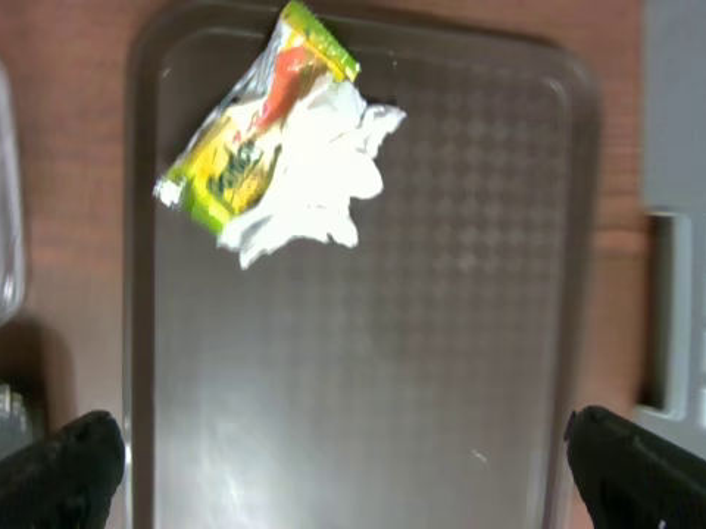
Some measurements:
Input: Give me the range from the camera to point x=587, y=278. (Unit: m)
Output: 0.341 meters
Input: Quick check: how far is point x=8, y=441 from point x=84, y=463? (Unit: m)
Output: 0.223 meters
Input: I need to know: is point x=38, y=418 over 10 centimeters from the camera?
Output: yes
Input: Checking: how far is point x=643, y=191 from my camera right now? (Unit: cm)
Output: 34.6 centimeters
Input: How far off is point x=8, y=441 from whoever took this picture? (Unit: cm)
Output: 25.1 centimeters
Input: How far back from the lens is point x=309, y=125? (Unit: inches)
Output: 9.9 inches
